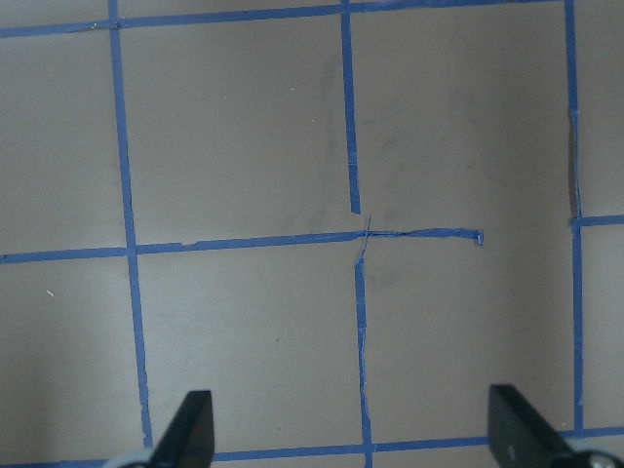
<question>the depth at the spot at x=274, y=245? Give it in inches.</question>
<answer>Roughly 19.2 inches</answer>
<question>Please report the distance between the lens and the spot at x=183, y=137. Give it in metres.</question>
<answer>Roughly 0.479 metres</answer>
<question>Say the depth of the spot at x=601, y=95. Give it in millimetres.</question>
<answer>Roughly 474 millimetres</answer>
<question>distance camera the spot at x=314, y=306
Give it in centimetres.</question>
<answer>Roughly 49.2 centimetres</answer>
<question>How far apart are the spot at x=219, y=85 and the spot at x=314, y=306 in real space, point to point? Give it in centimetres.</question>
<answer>Roughly 25.5 centimetres</answer>
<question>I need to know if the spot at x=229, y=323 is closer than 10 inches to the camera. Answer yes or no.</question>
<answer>No</answer>
